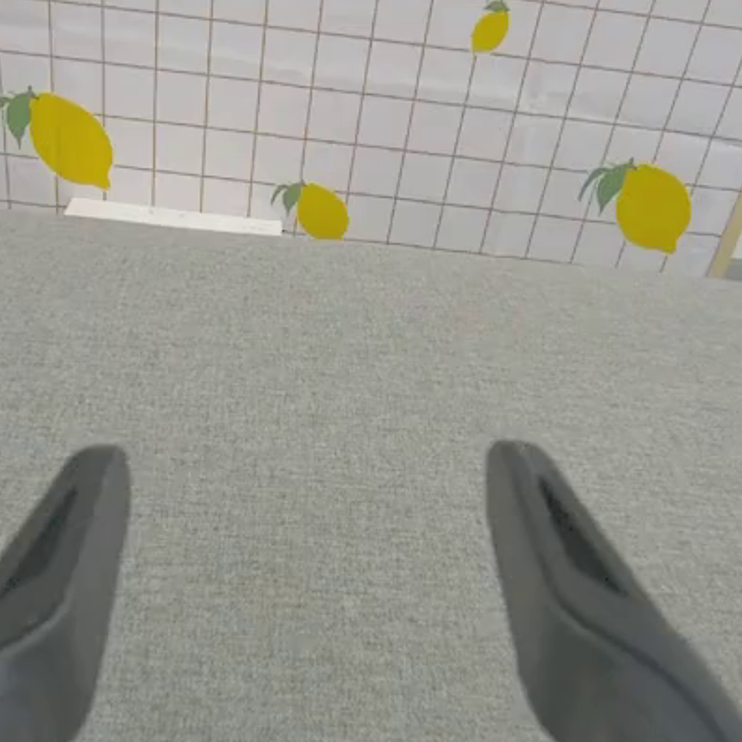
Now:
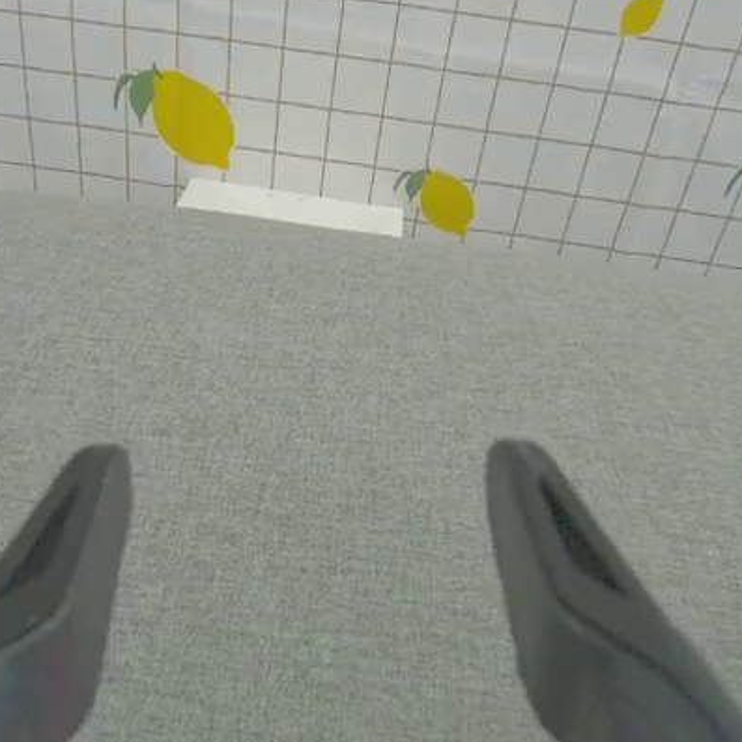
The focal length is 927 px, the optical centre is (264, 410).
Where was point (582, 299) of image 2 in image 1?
[415, 280]
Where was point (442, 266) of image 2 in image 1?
[287, 255]
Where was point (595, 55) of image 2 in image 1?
[451, 70]
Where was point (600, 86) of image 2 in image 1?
[458, 100]
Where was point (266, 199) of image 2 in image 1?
[148, 215]
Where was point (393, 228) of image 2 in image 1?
[272, 241]
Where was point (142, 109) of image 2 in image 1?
[20, 131]
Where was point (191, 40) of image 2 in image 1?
[65, 62]
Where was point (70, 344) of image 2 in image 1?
out of view
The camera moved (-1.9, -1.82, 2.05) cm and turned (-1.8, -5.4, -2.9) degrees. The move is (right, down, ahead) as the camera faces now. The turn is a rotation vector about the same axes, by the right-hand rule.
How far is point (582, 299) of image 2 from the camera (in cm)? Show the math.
Same point in image 1: (415, 280)
Lens distortion: small
With the camera's turn undone = (415, 280) rotated by (1.8, 5.4, 2.9) degrees = (515, 257)
Disparity in x = 515 − 582 = -67 px
Pixels from centre = 515 − 264 = 251 px
Depth = (focal length × move right − pixels from centre × move ahead) ÷ disparity = (927 × (-1.9) − 251 × 2.05) ÷ (-67) = (-1761.3 − 514.55) ÷ (-67) = -2275.85 ÷ (-67) = 34.0 cm
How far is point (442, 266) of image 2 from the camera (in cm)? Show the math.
Same point in image 1: (287, 255)
Lens distortion: small
With the camera's turn undone = (287, 255) rotated by (1.8, 5.4, 2.9) degrees = (384, 227)
Disparity in x = 384 − 442 = -58 px
Pixels from centre = 384 − 264 = 120 px
Depth = (focal length × move right − pixels from centre × move ahead) ÷ disparity = (927 × (-1.9) − 120 × 2.05) ÷ (-58) = (-1761.3 − 246) ÷ (-58) = -2007.3 ÷ (-58) = 34.6 cm
